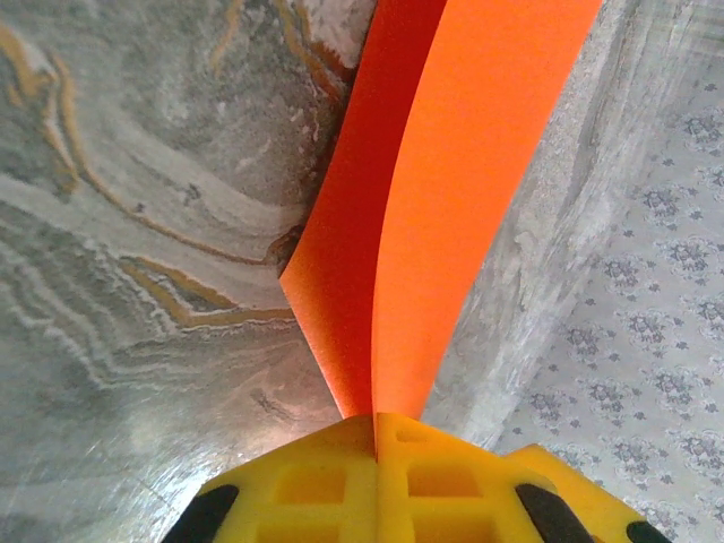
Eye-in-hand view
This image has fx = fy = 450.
Input: In which direction and by how much should the end effector translate sideways to align with the orange paper sheet located at (458, 87)? Measure in mm. No need to be exact. Write numbers in words.
Output: Right: sixteen millimetres
Input: In this wrist-cam shot, should you move up or down to point straight at the orange paper sheet located at (458, 87)?
Output: Up
Input: What distance along the pointing axis separates the jaws from the orange paper sheet located at (458, 87)? Measure in mm. No need to be exact. Write numbers in words.
Output: Twenty-five millimetres
